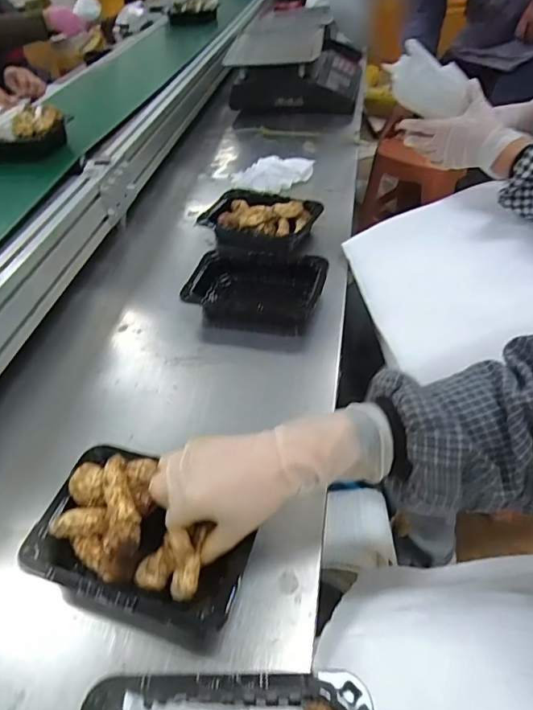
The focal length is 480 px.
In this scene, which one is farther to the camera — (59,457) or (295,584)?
(59,457)

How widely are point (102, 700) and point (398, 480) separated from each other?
25.5 cm

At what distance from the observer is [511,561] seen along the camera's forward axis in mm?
459

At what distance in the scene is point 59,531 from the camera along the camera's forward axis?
408 millimetres

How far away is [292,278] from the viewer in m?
0.700

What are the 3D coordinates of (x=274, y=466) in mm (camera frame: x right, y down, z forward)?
(5, 79, 341)

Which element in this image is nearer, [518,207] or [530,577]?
[530,577]

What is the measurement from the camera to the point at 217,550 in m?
0.382

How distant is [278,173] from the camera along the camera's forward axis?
965mm

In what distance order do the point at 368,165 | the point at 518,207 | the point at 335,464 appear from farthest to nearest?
the point at 368,165
the point at 518,207
the point at 335,464

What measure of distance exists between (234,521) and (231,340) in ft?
1.043

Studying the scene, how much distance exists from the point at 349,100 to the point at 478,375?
1185mm

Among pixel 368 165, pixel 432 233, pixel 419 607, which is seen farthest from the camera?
pixel 368 165

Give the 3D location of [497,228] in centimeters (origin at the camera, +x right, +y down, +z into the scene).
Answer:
(33.3, -18.4, 69.4)

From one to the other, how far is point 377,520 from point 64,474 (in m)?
0.503

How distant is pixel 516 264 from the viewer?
64.0cm

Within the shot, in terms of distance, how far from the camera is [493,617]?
0.370 m

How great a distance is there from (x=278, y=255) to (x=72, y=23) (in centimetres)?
169.3

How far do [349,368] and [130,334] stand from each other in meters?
0.367

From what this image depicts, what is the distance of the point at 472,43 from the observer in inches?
53.66

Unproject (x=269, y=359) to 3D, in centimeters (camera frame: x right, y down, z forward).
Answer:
(0.3, 0.5, 61.3)

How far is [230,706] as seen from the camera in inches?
12.92

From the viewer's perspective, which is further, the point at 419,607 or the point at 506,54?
the point at 506,54
